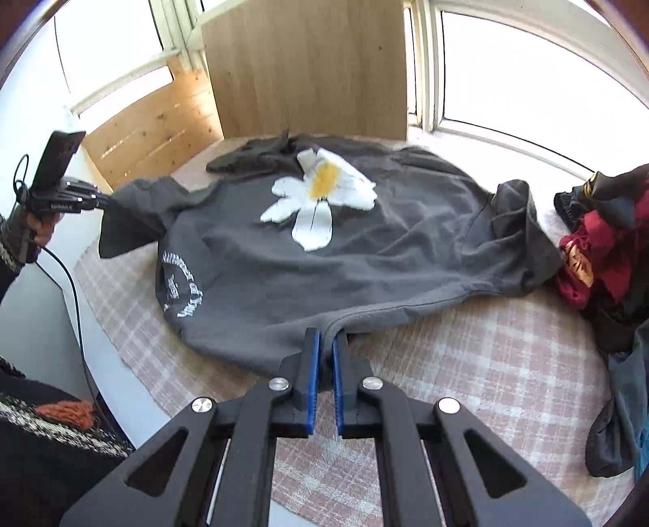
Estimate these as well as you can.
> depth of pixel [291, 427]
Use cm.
Roughly 6.3 centimeters
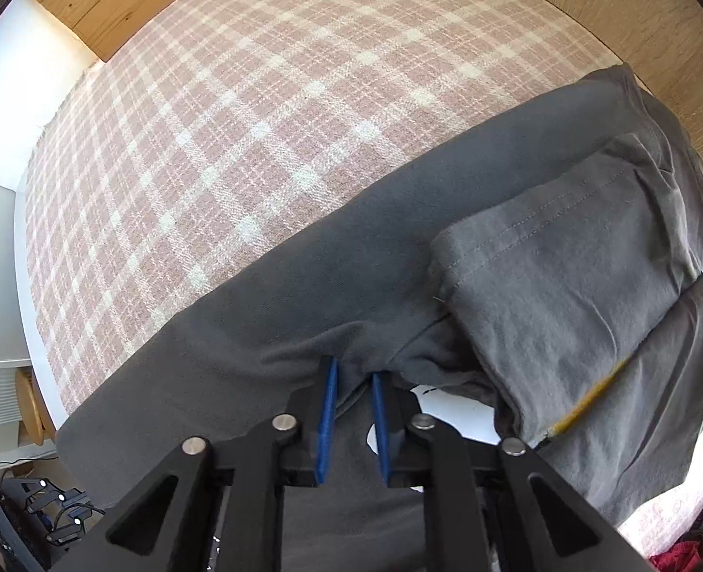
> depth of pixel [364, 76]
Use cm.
Roughly 21.7 centimeters
